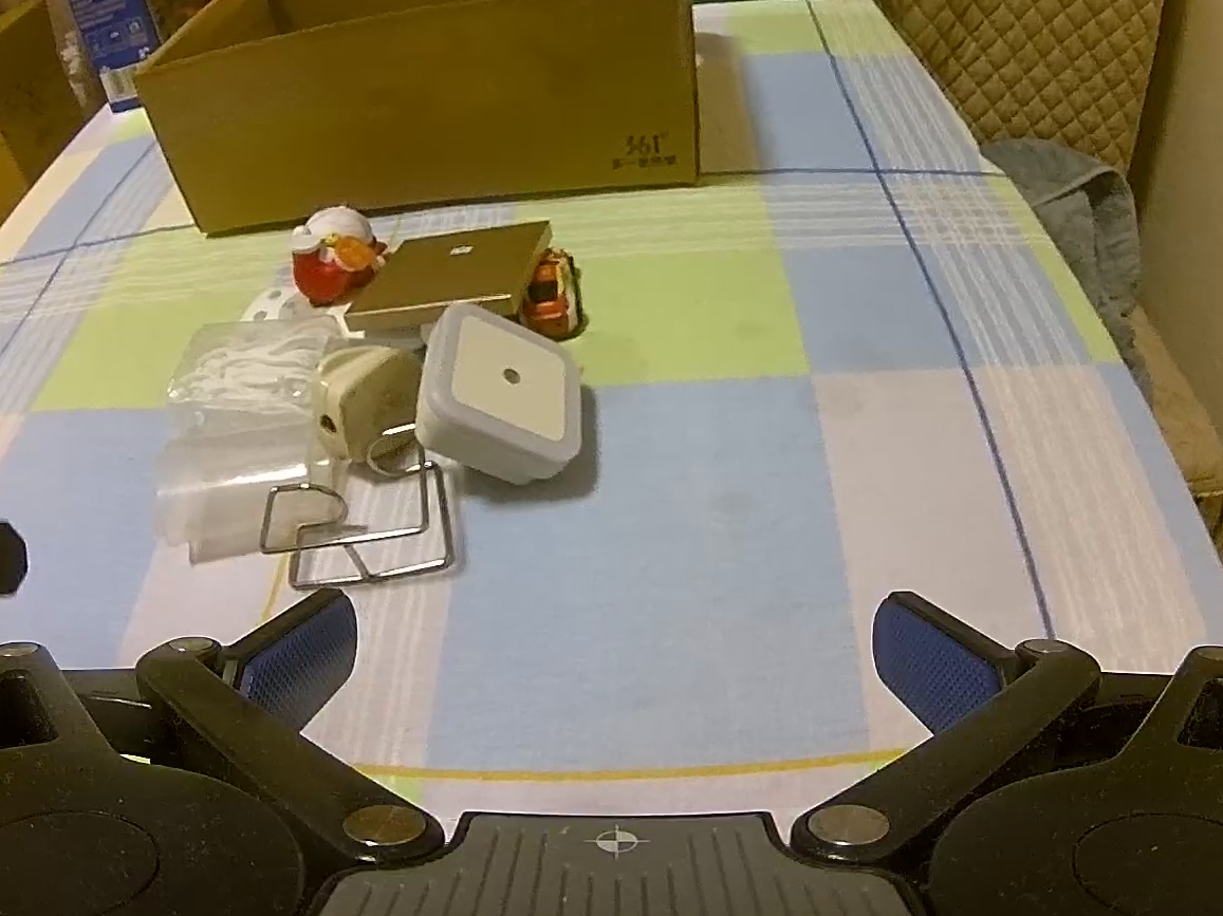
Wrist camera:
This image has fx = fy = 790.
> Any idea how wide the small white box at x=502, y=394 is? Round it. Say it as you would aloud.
Seven centimetres.
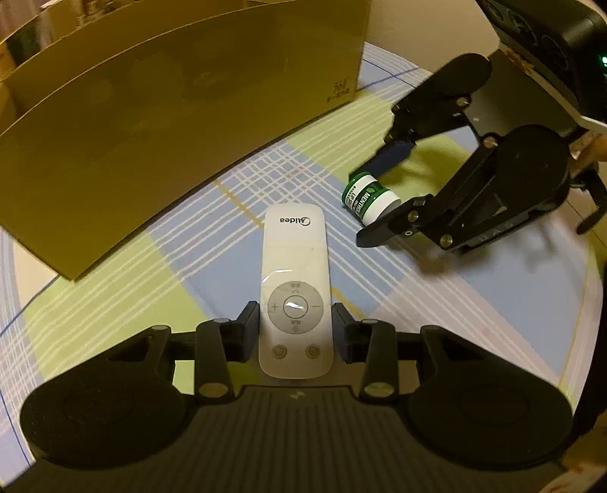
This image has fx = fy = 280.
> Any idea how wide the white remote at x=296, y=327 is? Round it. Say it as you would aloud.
Four centimetres.
